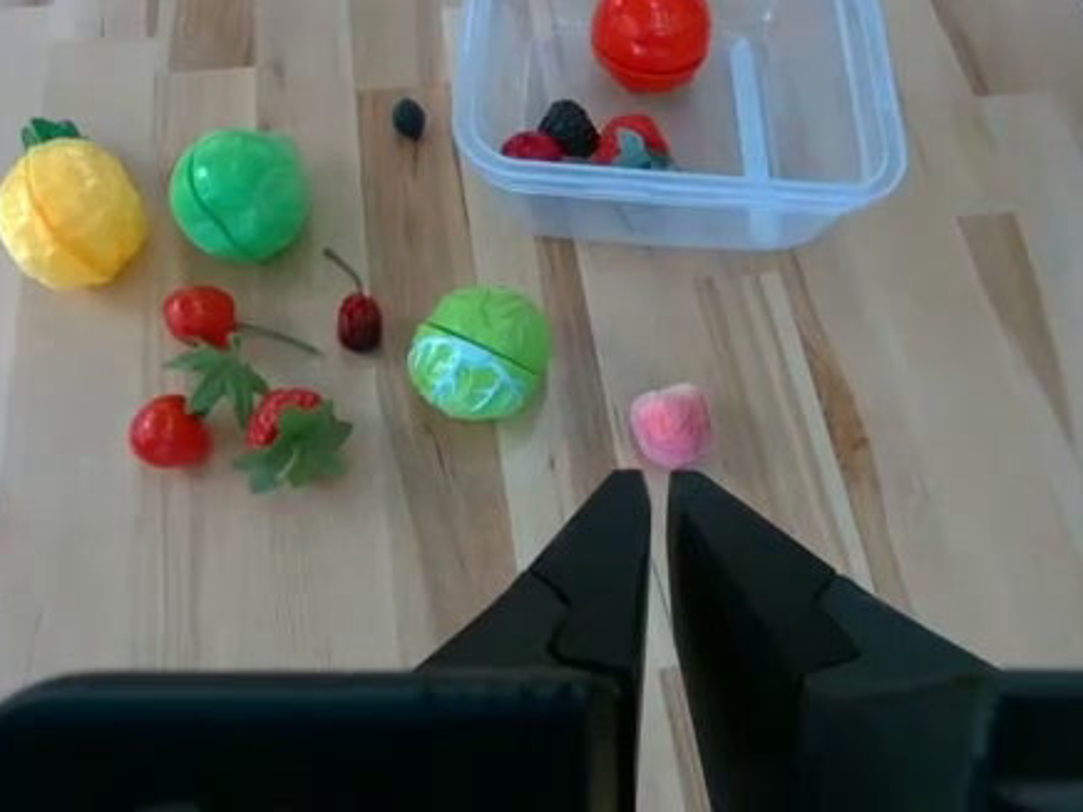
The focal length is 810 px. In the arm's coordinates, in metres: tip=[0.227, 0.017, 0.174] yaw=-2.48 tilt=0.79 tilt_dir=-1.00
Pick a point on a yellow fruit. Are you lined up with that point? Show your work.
Yellow fruit: pixel (70, 207)
Where the gripper would land if it went straight down: (577, 660)
Gap right in the picture ~ -0.189 m
Gap up in the picture ~ 0.148 m
Picture right, in the arm's axes = (cos(yaw), sin(yaw)) = (cos(-2.48), sin(-2.48)) = (-0.789, -0.614)
Picture up, in the arm's axes = (-sin(yaw), cos(yaw)) = (0.614, -0.789)
Move = gap right * picture right + gap up * picture up = -0.189 * (-0.789, -0.614) + 0.148 * (0.614, -0.789) = (0.240, -0.001) m
Goal = tip + move = (0.227, 0.017) + (0.240, -0.001) = (0.467, 0.016) m
Length of the move = sqrt(0.240**2 + (-0.001)**2) = 0.240 m
Lined up (within 0.02 m)? 0.240 >= 0.02, so no
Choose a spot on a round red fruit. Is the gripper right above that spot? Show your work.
Round red fruit: pixel (170, 435)
Where the gripper would land if it went straight down: (577, 660)
Gap right in the picture ~ -0.147 m
Gap up in the picture ~ 0.071 m
Picture right, in the arm's axes = (cos(yaw), sin(yaw)) = (cos(-2.48), sin(-2.48)) = (-0.789, -0.614)
Picture up, in the arm's axes = (-sin(yaw), cos(yaw)) = (0.614, -0.789)
Move = gap right * picture right + gap up * picture up = -0.147 * (-0.789, -0.614) + 0.071 * (0.614, -0.789) = (0.160, 0.034) m
Goal = tip + move = (0.227, 0.017) + (0.160, 0.034) = (0.387, 0.051) m
Length of the move = sqrt(0.160**2 + 0.034**2) = 0.164 m
Lined up (within 0.02 m)? 0.164 >= 0.02, so no
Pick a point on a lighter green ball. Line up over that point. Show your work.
Lighter green ball: pixel (483, 338)
Where the gripper would land if it went straight down: (577, 660)
Gap right in the picture ~ -0.037 m
Gap up in the picture ~ 0.104 m
Picture right, in the arm's axes = (cos(yaw), sin(yaw)) = (cos(-2.48), sin(-2.48)) = (-0.789, -0.614)
Picture up, in the arm's axes = (-sin(yaw), cos(yaw)) = (0.614, -0.789)
Move = gap right * picture right + gap up * picture up = -0.037 * (-0.789, -0.614) + 0.104 * (0.614, -0.789) = (0.093, -0.059) m
Goal = tip + move = (0.227, 0.017) + (0.093, -0.059) = (0.320, -0.042) m
Length of the move = sqrt(0.093**2 + (-0.059)**2) = 0.110 m
Lined up already (within 0.02 m)? 0.110 >= 0.02, so no
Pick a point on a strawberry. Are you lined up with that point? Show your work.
Strawberry: pixel (296, 435)
Where the gripper would land if it went straight down: (577, 660)
Gap right in the picture ~ -0.102 m
Gap up in the picture ~ 0.071 m
Picture right, in the arm's axes = (cos(yaw), sin(yaw)) = (cos(-2.48), sin(-2.48)) = (-0.789, -0.614)
Picture up, in the arm's axes = (-sin(yaw), cos(yaw)) = (0.614, -0.789)
Move = gap right * picture right + gap up * picture up = -0.102 * (-0.789, -0.614) + 0.071 * (0.614, -0.789) = (0.124, 0.007) m
Goal = tip + move = (0.227, 0.017) + (0.124, 0.007) = (0.351, 0.024) m
Length of the move = sqrt(0.124**2 + 0.007**2) = 0.124 m
Lined up (within 0.02 m)? 0.124 >= 0.02, so no
